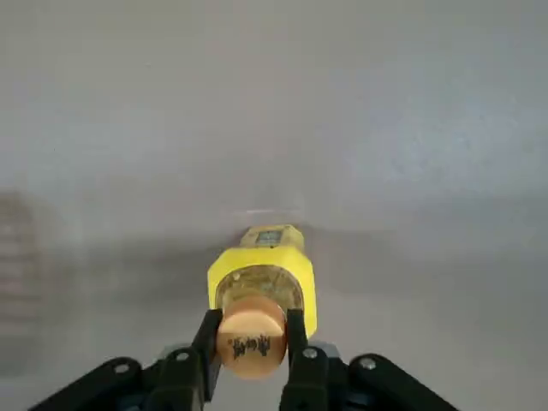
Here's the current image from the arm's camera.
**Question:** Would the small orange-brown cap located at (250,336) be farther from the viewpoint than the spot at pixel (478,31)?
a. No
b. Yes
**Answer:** a

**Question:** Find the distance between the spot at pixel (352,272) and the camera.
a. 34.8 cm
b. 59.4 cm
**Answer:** a

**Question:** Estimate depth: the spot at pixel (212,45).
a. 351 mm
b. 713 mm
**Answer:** a

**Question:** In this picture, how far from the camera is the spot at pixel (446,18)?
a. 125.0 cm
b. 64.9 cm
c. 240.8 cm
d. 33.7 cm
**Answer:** d

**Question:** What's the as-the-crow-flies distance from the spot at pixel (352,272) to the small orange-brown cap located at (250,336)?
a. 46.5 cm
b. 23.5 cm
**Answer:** b

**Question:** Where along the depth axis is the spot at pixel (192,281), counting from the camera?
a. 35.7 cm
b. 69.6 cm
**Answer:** a

